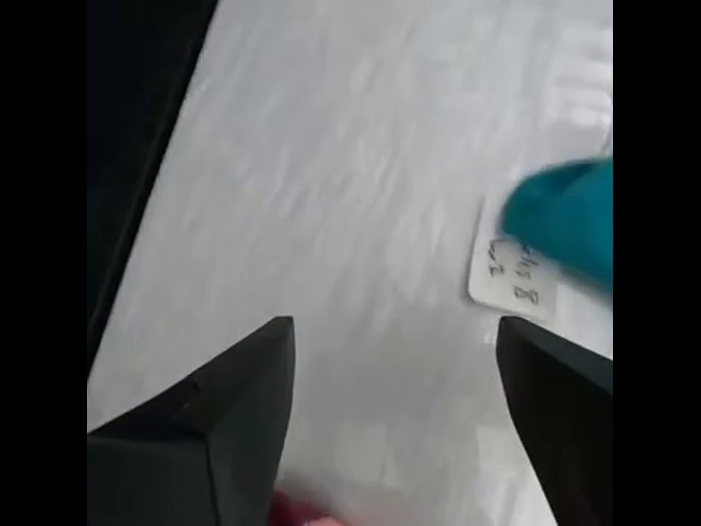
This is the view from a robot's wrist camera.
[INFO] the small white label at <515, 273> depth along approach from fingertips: 8.1 centimetres
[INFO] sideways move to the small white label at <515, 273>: 5.5 centimetres right
